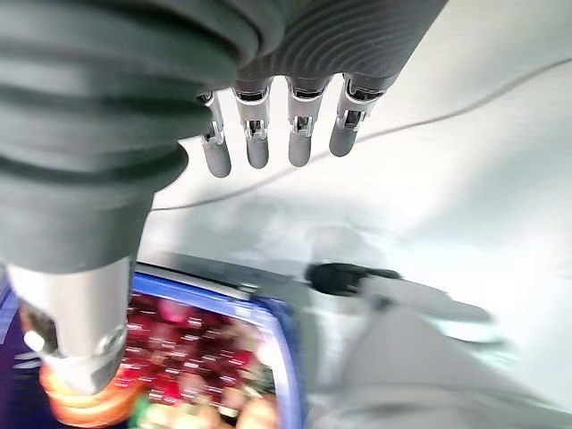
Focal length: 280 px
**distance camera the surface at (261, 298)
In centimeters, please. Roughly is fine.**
Approximately 32 centimeters

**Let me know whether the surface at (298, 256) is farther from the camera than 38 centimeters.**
Yep

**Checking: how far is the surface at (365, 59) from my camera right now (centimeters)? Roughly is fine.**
Approximately 8 centimeters

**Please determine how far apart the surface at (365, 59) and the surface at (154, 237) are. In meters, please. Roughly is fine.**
Approximately 0.73 meters

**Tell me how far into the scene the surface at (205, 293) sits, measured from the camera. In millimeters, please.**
Approximately 330 millimeters

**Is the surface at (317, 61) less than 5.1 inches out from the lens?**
Yep

